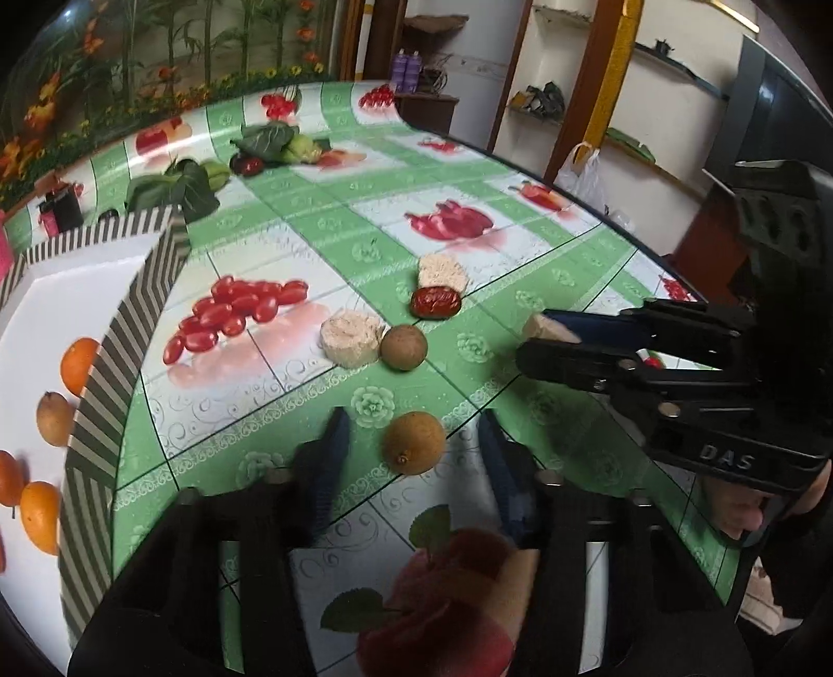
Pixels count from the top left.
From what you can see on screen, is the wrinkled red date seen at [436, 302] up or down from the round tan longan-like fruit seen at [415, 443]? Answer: up
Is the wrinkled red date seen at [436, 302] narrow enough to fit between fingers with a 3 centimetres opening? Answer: Yes.
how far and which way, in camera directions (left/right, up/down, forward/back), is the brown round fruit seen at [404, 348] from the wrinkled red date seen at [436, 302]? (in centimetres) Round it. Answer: left: 2, down: 2 and back: 3
